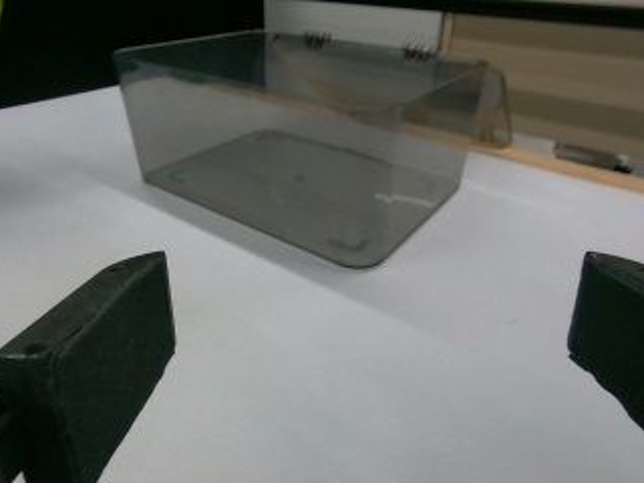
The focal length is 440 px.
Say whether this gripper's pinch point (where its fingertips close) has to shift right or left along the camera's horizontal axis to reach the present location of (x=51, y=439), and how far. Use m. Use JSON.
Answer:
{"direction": "left", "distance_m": 0.048}

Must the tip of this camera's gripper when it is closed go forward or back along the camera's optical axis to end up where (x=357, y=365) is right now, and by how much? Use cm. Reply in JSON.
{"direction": "forward", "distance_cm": 9.0}

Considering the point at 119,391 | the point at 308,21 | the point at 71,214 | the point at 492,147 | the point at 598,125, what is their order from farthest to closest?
the point at 308,21 → the point at 598,125 → the point at 492,147 → the point at 71,214 → the point at 119,391

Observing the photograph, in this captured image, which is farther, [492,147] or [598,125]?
[598,125]

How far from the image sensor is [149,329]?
0.084 meters

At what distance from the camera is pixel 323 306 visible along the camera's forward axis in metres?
0.235

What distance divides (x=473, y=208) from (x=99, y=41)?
1250mm

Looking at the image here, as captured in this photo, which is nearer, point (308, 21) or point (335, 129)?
point (335, 129)

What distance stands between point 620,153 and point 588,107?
0.549ft

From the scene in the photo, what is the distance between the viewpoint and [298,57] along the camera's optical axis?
1.353 ft

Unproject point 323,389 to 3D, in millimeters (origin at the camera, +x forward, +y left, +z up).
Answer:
(190, -1, -64)

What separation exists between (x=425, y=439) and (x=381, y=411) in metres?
0.021

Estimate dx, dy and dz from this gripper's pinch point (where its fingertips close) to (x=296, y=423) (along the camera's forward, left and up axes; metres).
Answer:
(0.064, 0.021, -0.067)

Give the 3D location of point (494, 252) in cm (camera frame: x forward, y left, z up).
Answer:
(28.2, -11.2, -0.7)

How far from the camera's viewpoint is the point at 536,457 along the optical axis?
0.164 metres

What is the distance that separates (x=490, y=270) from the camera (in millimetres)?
265

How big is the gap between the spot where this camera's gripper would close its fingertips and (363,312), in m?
0.124

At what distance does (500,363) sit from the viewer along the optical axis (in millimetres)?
203

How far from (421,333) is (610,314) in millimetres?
141

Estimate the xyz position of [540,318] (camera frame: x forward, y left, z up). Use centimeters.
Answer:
(22.8, -11.6, -4.1)

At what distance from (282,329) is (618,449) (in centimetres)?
15.1

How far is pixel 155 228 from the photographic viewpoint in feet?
0.991

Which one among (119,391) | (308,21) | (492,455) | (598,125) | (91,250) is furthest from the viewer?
(308,21)

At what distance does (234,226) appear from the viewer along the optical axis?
0.304 m

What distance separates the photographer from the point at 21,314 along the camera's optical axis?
22.8 centimetres

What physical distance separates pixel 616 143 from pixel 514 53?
403 mm
